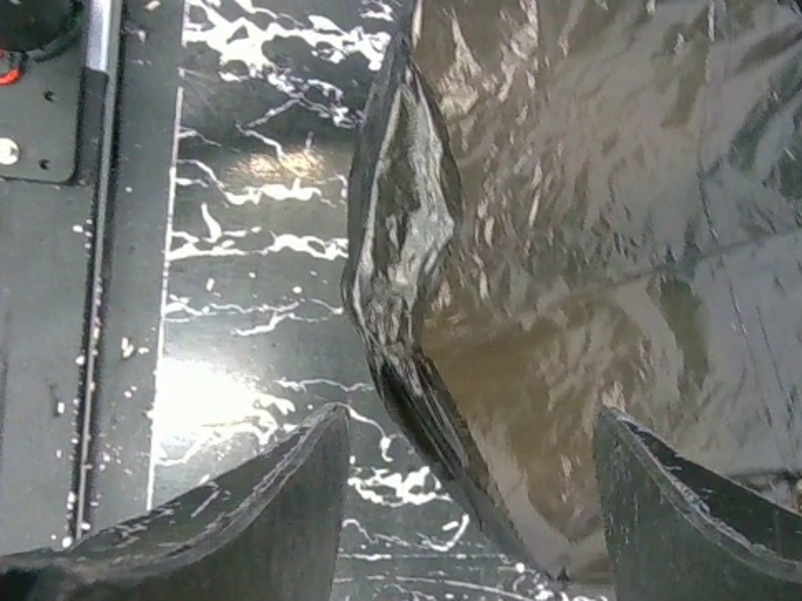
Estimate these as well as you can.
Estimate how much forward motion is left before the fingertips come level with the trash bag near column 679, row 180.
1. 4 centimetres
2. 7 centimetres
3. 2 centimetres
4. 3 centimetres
2.
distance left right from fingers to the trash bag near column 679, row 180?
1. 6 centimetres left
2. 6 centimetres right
2.
